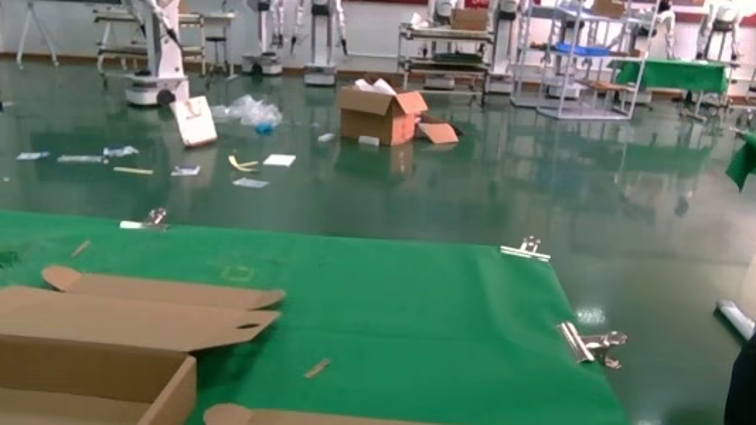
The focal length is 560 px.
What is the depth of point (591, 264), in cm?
268.8
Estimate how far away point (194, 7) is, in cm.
693.8
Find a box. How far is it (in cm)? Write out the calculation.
Position in the image: (378, 115)
Edges: (342, 113), (415, 119)
Size in pixels = sqrt((415 - 342)^2 + (119 - 113)^2) = 73 px
True size: about 61.1 cm
Distance = focal length * true size / size in pixels = 560 * 61.1 / 73 = 468.7 cm
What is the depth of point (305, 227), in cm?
290.7
